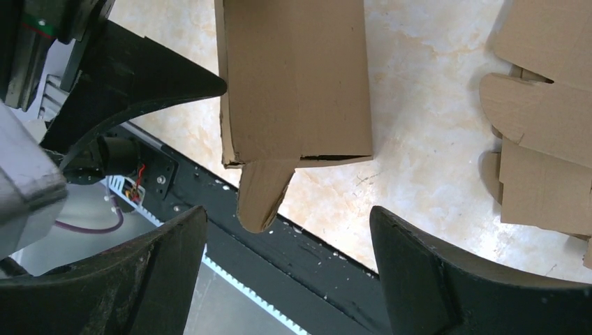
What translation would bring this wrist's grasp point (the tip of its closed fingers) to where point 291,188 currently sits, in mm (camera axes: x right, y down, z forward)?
(-2, 5, 254)

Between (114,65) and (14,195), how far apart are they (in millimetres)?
130

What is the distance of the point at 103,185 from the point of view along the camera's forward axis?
0.56 m

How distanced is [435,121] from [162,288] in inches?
12.36

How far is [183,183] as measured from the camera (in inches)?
18.82

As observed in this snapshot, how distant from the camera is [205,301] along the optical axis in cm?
46.4

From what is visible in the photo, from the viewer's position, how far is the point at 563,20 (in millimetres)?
259

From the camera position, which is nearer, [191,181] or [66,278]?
[66,278]

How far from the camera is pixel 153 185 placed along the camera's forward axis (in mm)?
500

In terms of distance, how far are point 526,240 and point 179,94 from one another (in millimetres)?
340

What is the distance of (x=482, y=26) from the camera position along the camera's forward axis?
30.4 centimetres

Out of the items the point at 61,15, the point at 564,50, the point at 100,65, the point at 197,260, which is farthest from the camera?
the point at 564,50

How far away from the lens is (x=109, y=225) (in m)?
0.56

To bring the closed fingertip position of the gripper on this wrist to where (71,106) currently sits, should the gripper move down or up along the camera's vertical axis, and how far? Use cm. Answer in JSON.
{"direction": "up", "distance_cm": 5.1}

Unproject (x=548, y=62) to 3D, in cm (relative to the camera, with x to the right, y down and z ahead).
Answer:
(22.3, -9.5, 26.4)

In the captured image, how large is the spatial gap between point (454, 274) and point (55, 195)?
95mm

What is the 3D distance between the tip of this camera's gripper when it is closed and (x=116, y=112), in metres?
0.10

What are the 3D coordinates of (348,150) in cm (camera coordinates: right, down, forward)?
(5.0, -1.8, 28.6)

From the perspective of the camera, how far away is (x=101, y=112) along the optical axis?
15.0 cm

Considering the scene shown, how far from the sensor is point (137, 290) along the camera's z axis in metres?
0.08

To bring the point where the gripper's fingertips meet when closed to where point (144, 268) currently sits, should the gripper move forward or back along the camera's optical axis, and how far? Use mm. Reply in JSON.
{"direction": "back", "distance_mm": 65}

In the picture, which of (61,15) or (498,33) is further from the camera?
(498,33)

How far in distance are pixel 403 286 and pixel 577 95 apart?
0.902 ft

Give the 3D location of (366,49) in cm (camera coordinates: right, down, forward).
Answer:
(8.3, -14.2, 35.4)

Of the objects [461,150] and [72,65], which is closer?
[72,65]

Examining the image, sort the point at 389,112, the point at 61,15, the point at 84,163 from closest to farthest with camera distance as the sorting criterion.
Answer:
1. the point at 61,15
2. the point at 389,112
3. the point at 84,163

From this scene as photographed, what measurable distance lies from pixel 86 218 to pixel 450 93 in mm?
659
